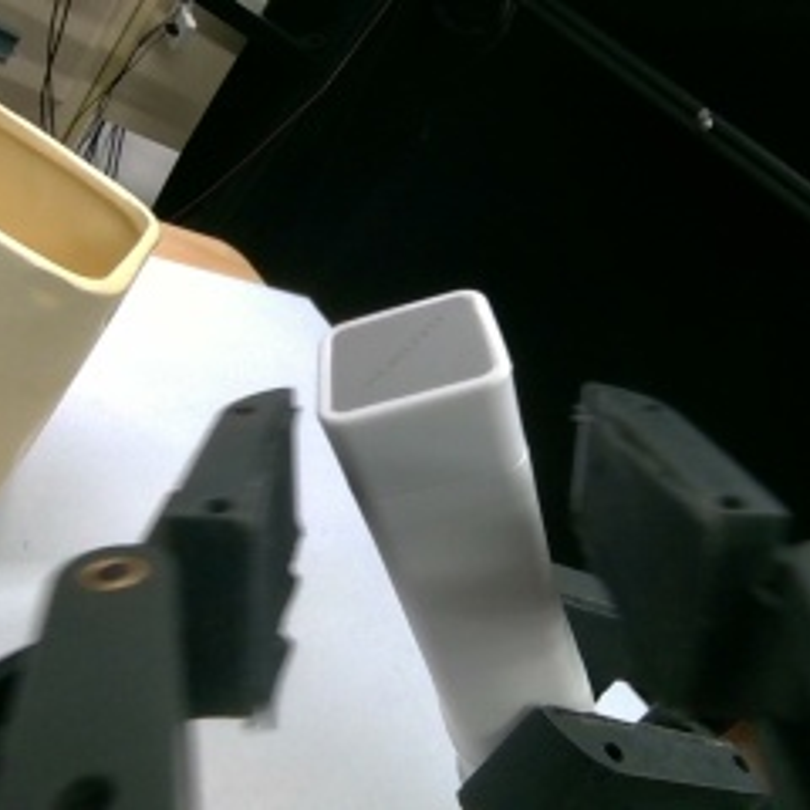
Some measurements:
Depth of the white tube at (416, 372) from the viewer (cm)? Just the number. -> 7.7
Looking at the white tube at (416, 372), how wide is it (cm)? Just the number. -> 1.9
